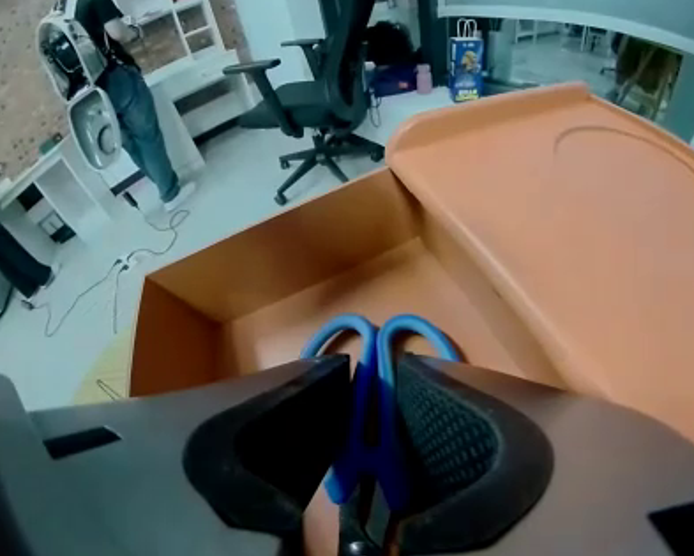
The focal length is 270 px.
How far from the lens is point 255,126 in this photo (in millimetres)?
1084

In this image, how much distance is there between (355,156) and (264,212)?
0.665m

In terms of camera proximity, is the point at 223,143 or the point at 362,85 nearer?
the point at 362,85

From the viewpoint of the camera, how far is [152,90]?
4.641 feet

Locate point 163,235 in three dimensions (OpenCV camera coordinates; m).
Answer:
(-1.164, -0.223, 1.532)

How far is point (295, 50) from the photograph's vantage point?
56.46 inches

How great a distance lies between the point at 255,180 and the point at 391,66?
1123 millimetres

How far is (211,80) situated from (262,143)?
0.659m

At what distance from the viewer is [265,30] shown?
5.039 ft

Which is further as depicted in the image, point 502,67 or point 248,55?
point 248,55

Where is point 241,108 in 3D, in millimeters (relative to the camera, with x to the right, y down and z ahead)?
(-1135, -1672, 2314)

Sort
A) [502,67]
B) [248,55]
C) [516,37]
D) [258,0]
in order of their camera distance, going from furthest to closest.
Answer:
[248,55] > [258,0] > [502,67] > [516,37]

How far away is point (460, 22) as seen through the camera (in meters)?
0.786

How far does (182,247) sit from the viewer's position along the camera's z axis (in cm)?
141.9

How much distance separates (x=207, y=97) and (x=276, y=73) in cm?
78.1

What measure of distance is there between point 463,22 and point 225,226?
160.4cm

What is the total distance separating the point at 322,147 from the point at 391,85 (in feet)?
1.676

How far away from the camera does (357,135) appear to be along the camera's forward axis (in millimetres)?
1536

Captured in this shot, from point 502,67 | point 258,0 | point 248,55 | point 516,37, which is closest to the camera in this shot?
point 516,37

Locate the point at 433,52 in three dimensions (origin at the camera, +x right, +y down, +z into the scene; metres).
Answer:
(0.415, -1.115, 0.985)

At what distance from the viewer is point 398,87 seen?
3.712 ft

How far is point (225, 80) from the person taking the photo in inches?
80.44

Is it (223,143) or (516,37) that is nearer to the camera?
(516,37)
